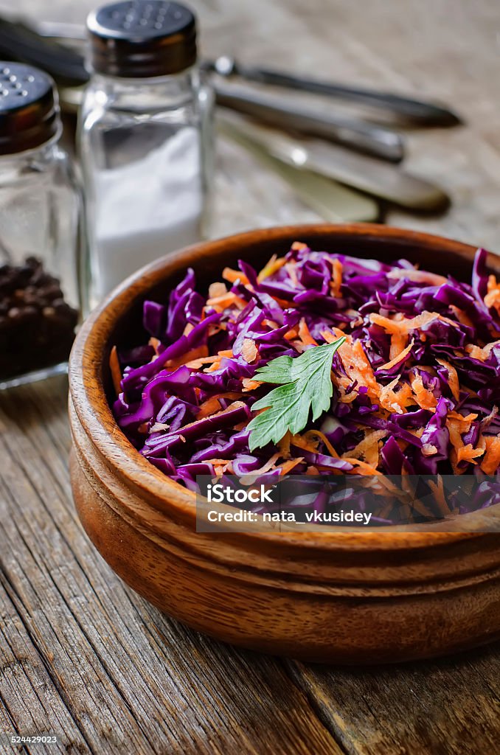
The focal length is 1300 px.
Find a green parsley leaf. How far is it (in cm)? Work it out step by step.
Pixel: (293, 394)
Endpoints: (251, 450), (343, 337)
Apparent span = √((343 - 251)² + (450 - 337)²) = 146 px
Physical span ≈ 5.0 cm
Distance from the camera = focal length · physical span / apparent span = 1300 · 5.0 / 146 = 44.5 cm
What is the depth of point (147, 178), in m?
0.628
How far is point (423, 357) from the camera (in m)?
0.467
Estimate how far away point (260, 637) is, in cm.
42.9
